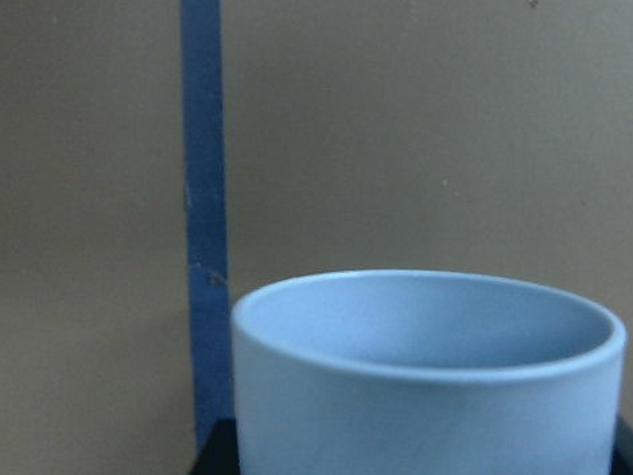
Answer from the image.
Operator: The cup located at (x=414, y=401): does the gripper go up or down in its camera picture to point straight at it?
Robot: Up.
